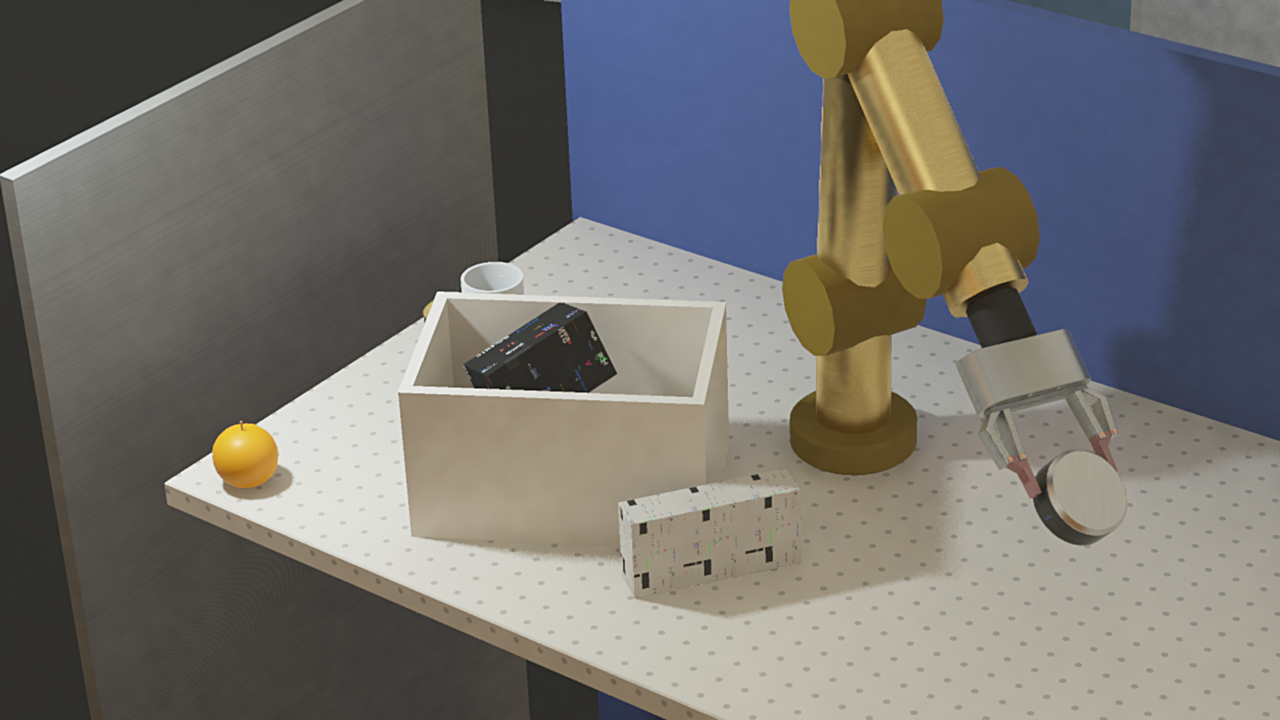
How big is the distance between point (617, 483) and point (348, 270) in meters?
0.687

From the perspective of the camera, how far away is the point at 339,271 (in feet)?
10.878

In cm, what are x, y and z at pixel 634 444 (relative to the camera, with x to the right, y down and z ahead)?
(-0.5, 8.2, 274.0)

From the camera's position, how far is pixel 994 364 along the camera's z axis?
2582mm

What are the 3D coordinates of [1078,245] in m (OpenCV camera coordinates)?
(0.463, -0.121, 2.977)

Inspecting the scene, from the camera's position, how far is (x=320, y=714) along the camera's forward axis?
353.5cm

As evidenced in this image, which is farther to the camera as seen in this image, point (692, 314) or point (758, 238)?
point (758, 238)

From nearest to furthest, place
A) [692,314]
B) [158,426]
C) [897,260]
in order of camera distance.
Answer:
[897,260] < [692,314] < [158,426]

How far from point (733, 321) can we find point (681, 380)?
0.921 ft

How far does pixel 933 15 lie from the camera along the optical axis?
266.5cm

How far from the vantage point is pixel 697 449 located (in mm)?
2734

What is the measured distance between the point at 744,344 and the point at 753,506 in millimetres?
451

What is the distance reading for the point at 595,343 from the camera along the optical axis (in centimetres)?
282.8

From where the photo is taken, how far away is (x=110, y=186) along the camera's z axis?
116.76 inches

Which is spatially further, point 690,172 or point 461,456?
point 690,172

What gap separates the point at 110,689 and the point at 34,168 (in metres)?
0.655

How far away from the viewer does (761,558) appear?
9.022ft
